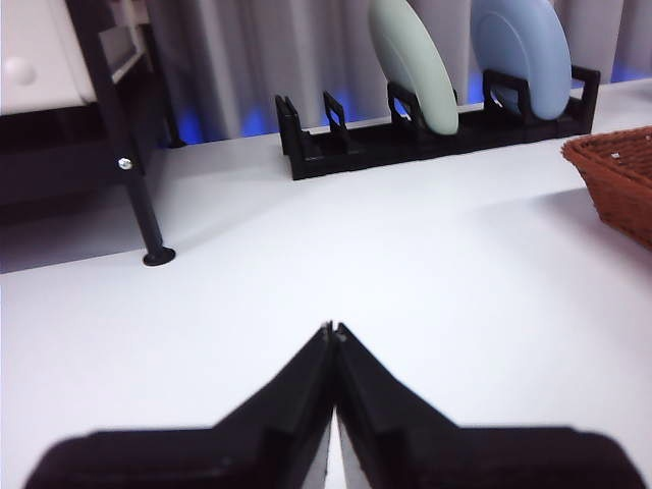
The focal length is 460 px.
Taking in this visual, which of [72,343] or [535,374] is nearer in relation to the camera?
[535,374]

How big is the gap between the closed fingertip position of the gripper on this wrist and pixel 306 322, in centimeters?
19.6

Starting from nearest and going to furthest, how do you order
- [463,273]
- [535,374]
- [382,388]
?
[382,388]
[535,374]
[463,273]

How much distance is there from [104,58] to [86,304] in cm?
18.7

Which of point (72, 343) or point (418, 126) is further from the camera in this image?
point (418, 126)

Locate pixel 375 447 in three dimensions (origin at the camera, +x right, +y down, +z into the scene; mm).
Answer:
(6, 32, 72)

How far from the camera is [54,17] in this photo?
322mm

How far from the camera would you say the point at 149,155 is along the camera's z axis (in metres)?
0.421

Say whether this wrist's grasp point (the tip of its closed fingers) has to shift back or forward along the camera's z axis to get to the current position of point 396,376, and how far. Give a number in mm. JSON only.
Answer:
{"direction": "forward", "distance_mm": 144}

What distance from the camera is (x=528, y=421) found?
242mm

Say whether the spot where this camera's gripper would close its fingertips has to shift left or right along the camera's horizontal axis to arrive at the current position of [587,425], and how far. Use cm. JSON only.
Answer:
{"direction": "right", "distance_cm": 12.9}

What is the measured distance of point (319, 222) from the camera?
0.459 m

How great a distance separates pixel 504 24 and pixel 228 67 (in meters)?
0.395

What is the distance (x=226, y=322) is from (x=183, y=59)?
53.8 centimetres

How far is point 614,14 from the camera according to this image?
30.77 inches

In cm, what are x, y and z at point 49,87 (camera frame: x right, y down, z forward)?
(-21.1, -11.8, 34.5)

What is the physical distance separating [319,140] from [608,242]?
37.3cm

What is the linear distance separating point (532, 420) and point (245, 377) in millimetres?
164

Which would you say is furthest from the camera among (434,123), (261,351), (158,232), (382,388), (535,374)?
(434,123)

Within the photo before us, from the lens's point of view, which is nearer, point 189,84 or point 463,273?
point 463,273

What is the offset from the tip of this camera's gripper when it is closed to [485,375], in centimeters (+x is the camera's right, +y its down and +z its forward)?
(8.9, 4.9, 13.8)

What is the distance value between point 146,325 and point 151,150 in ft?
0.584

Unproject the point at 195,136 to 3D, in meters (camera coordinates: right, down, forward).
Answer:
(-0.229, -0.181, 0.765)

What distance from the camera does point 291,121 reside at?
1.753 feet

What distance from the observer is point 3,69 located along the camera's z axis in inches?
13.08

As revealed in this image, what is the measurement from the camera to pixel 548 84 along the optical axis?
0.549m

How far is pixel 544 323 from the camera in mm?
305
